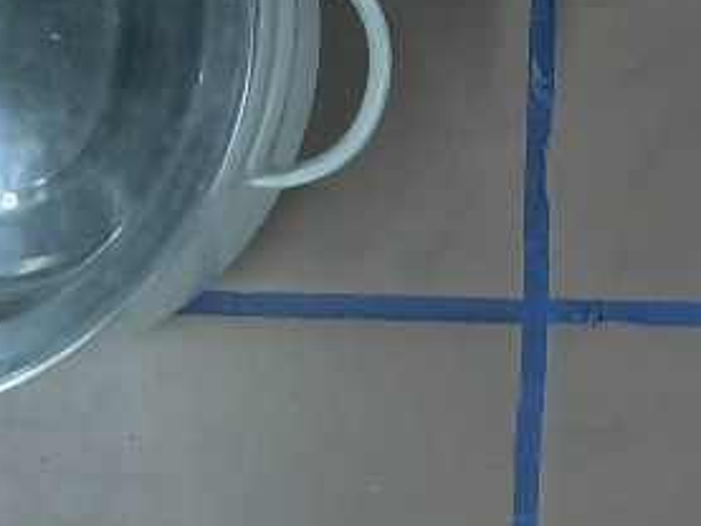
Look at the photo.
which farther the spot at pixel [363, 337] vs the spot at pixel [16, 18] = The spot at pixel [363, 337]
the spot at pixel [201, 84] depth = 34.0 cm
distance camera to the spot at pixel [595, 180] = 45.4 cm
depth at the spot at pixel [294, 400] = 47.4 cm
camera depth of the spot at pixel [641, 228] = 45.4 cm
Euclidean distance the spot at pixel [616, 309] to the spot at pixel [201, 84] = 20.2 cm
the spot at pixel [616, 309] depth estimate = 45.9 cm
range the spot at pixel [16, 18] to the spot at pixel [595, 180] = 21.8 cm
